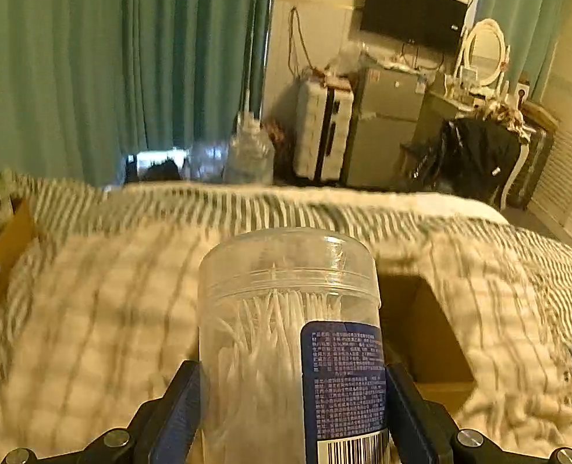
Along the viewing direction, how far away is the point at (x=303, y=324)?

about 9.0 cm

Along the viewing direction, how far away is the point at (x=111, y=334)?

about 37.6 cm

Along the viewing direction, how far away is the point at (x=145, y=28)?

about 191.0 cm

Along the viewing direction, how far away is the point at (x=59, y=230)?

about 59.0 cm

